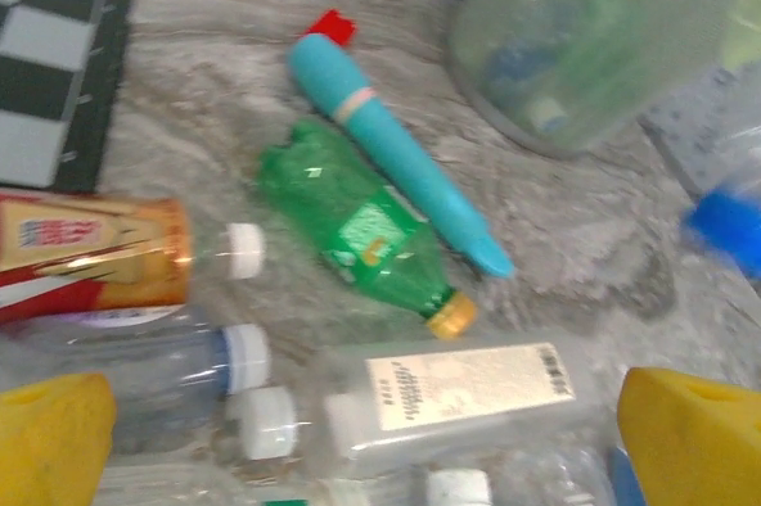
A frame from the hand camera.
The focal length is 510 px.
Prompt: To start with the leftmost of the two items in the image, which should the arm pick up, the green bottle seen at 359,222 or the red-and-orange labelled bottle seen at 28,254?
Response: the red-and-orange labelled bottle

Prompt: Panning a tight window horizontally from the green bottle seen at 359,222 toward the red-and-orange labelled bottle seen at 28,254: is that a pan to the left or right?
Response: left

